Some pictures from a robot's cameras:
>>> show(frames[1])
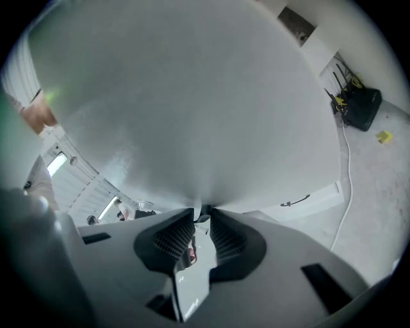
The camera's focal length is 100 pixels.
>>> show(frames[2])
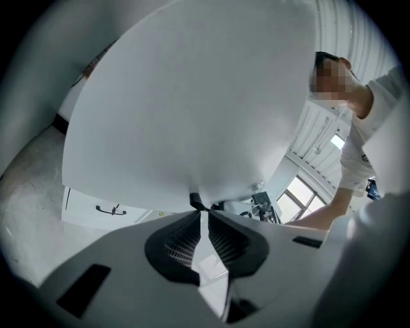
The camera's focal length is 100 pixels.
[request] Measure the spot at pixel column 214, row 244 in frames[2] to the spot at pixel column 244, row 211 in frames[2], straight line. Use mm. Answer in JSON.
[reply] {"value_mm": 84}
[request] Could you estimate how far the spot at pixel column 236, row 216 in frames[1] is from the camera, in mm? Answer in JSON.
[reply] {"value_mm": 80}
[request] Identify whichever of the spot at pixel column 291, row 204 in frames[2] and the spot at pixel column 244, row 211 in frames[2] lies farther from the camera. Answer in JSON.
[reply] {"value": "spot at pixel column 291, row 204 in frames[2]"}
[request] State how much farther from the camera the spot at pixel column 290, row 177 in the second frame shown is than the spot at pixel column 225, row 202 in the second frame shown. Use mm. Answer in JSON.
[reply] {"value_mm": 2225}
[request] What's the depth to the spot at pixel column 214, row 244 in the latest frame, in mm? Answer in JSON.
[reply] {"value_mm": 83}
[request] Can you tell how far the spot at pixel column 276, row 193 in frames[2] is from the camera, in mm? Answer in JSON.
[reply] {"value_mm": 2317}
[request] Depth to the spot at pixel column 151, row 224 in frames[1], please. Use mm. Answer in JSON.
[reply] {"value_mm": 60}
